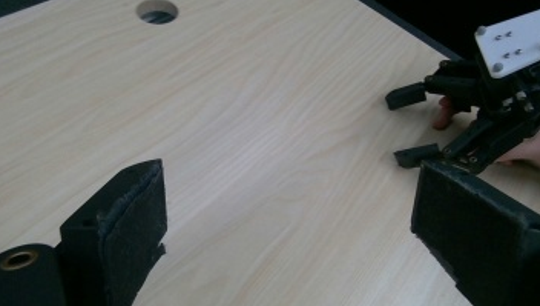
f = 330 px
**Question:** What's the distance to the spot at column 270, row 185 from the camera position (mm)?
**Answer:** 305mm

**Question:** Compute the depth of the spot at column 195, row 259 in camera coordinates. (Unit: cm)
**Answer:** 26cm

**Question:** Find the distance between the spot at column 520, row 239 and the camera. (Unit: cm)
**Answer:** 7cm

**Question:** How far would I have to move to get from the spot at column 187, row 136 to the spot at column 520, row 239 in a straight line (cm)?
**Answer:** 28cm

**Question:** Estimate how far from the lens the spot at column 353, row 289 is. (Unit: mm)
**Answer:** 269mm

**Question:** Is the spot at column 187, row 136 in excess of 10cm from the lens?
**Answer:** yep

